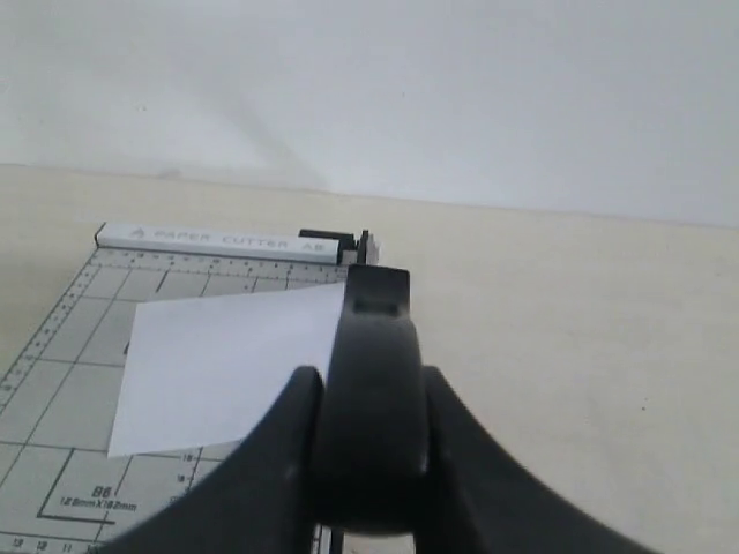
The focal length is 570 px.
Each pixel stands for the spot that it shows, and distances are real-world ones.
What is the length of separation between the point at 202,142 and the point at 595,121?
13.33 inches

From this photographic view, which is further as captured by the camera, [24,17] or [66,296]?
[24,17]

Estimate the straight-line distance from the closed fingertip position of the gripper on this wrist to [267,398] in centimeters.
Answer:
18.2

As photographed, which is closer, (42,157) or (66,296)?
(66,296)

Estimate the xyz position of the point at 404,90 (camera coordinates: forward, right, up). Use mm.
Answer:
(467, 30, 134)

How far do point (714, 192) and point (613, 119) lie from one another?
119mm

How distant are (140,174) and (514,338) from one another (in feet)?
1.234

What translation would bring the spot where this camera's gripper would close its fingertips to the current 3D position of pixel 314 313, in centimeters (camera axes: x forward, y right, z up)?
(22.2, -3.1, -0.4)

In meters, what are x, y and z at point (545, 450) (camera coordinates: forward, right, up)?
(0.317, 0.098, -0.109)

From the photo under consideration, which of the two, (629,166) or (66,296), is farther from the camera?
(629,166)

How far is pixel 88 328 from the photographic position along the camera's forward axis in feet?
1.064

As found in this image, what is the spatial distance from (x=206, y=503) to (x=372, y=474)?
0.022 m

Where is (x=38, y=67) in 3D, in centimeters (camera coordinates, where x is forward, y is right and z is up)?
(48.5, -27.8, 15.8)

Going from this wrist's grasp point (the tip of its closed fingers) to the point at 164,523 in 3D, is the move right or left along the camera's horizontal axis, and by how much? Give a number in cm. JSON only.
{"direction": "left", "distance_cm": 2.2}

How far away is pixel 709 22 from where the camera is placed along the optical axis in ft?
1.360

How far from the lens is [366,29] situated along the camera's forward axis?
1.444 ft

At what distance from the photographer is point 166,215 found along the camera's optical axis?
492 mm

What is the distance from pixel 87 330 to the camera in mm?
322

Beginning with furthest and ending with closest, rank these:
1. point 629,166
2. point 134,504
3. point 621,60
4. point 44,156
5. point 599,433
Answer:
1. point 44,156
2. point 629,166
3. point 621,60
4. point 599,433
5. point 134,504

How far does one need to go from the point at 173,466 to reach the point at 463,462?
21.4cm

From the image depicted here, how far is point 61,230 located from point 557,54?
41.6cm

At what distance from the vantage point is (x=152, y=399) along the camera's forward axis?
28.7 cm

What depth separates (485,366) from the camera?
365mm

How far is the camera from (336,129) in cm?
49.5

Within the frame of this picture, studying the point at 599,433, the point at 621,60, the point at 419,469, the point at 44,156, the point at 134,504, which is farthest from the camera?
the point at 44,156

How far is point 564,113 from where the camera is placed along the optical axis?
0.467m

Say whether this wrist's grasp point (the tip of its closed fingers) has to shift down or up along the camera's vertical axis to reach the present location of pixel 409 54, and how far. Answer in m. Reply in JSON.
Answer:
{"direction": "up", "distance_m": 0.189}
